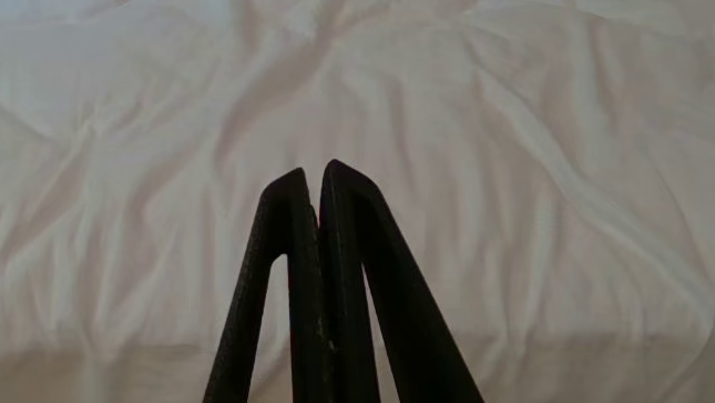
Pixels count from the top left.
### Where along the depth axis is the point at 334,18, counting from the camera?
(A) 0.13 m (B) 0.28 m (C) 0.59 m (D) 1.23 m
C

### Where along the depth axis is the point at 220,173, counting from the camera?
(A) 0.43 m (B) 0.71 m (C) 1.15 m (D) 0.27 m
A

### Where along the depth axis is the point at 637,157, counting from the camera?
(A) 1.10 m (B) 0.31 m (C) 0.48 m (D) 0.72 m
C

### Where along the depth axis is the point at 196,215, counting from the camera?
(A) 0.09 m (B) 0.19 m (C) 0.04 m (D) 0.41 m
D

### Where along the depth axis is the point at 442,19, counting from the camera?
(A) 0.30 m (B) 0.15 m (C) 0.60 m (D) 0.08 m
C

